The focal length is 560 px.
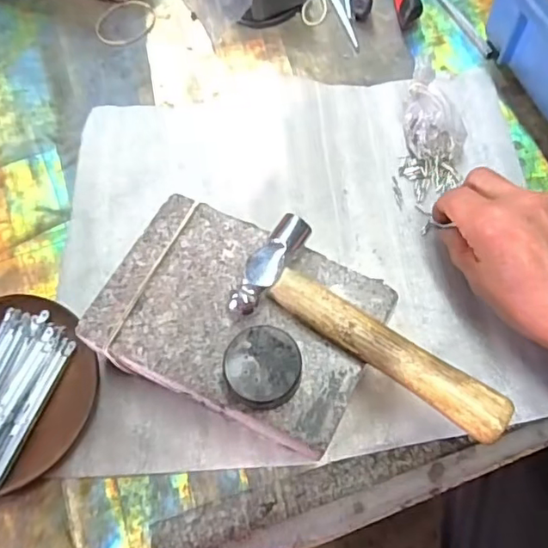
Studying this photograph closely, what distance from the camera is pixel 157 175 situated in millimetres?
410

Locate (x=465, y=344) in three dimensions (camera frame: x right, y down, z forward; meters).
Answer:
(0.123, 0.045, 0.351)

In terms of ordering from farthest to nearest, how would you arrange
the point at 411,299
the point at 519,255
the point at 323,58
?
the point at 323,58 > the point at 411,299 > the point at 519,255

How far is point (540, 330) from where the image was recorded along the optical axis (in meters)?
0.299

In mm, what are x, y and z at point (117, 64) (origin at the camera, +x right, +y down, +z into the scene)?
(-127, -171, 453)

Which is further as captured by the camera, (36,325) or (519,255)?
(36,325)

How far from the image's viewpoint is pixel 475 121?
418 mm

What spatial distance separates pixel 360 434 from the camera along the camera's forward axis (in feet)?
1.102

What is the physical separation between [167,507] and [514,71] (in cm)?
40.2

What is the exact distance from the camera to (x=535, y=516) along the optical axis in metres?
0.389

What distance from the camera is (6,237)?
15.73 inches

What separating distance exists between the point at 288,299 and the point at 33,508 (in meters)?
0.195

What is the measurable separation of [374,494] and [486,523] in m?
0.134

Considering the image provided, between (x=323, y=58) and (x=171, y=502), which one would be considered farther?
(x=323, y=58)

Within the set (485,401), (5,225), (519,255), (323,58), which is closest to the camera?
(485,401)

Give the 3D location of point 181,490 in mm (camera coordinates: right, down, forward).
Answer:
(-52, 124, 331)

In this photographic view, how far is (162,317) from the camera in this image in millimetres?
308

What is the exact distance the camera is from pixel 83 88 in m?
0.444

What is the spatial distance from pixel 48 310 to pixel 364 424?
0.211m

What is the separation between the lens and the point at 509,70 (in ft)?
1.415

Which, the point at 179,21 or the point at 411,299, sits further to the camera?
the point at 179,21

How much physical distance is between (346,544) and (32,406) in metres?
0.602

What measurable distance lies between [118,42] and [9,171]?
14.1 cm
